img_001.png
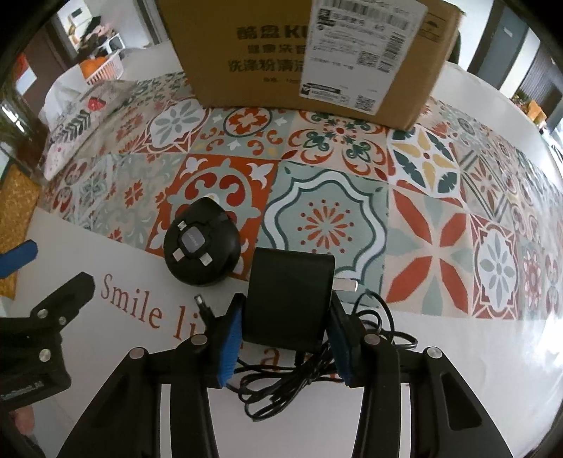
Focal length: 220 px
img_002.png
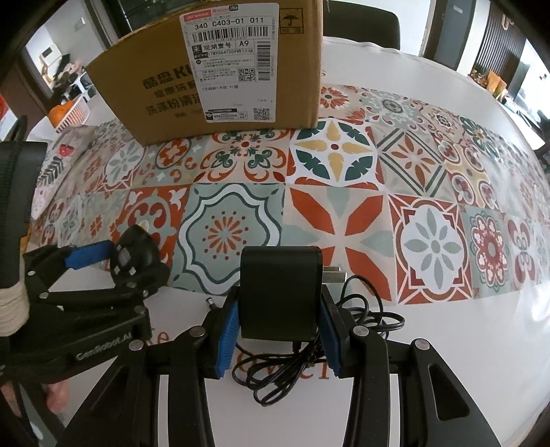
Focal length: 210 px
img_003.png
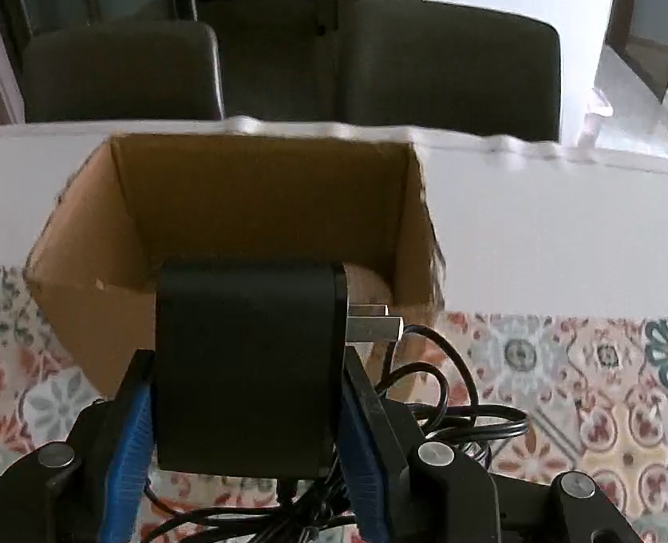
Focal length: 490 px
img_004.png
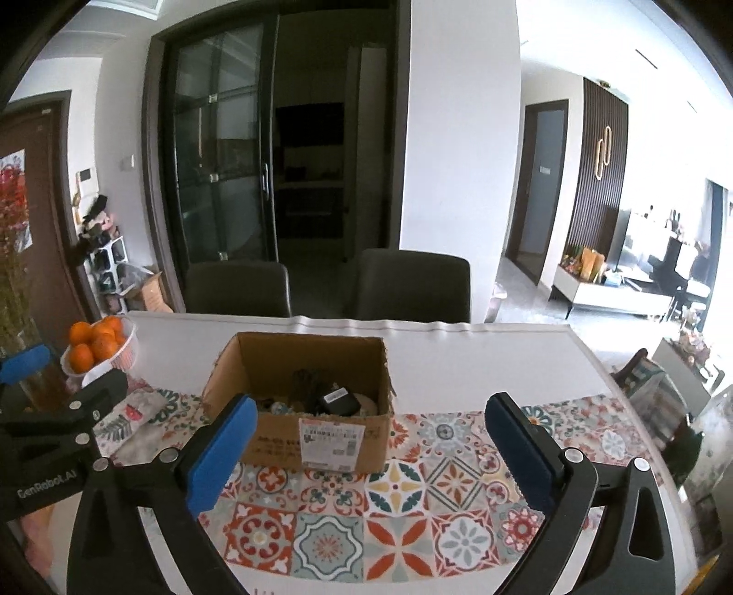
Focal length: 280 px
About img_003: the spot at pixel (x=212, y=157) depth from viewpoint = 34.9 centimetres
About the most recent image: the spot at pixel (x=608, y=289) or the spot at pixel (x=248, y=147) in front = the spot at pixel (x=248, y=147)
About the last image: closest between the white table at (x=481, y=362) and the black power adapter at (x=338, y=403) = the black power adapter
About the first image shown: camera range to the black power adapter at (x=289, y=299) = 10.1 centimetres
